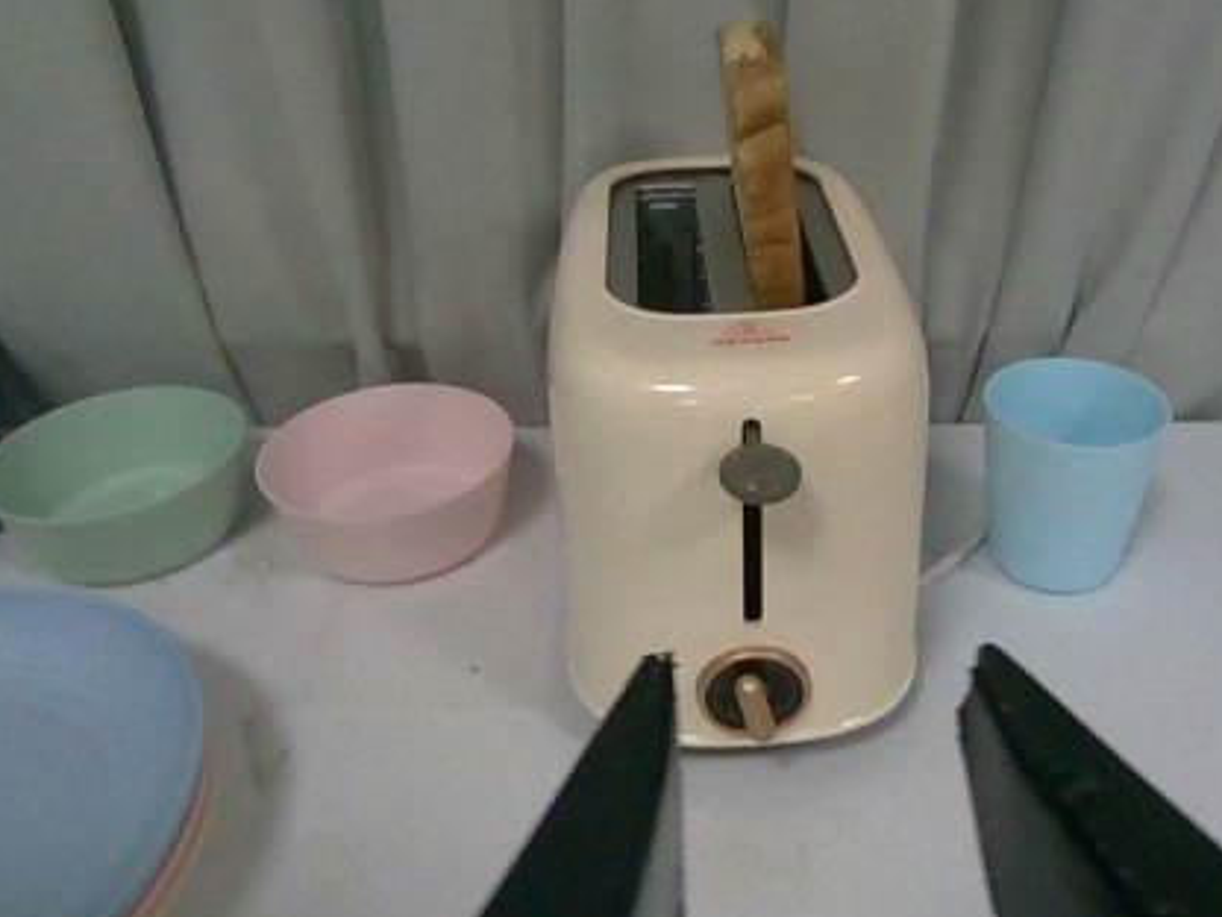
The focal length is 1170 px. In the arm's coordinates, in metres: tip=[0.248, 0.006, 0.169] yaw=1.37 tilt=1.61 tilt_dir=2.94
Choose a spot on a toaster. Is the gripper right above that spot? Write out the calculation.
Toaster: pixel (738, 462)
Spot straight below the gripper: below the picture
Offset right in the picture ≈ 0.007 m
Offset up in the picture ≈ 0.218 m
Picture right, in the arm's axes = (cos(yaw), sin(yaw)) = (cos(1.37), sin(1.37)) = (0.199, 0.980)
Picture up, in the arm's axes = (-sin(yaw), cos(yaw)) = (-0.980, 0.199)
Move = offset right × picture right + offset up × picture up = 0.007 × (0.199, 0.980) + 0.218 × (-0.980, 0.199) = (-0.212, 0.050) m
New position = tip + move = (0.248, 0.006) + (-0.212, 0.050) = (0.036, 0.056) m
Length of the move = √((-0.212)² + 0.050²) = 0.218 m
Lined up (within 0.02 m)? 0.218 ≥ 0.02, so no
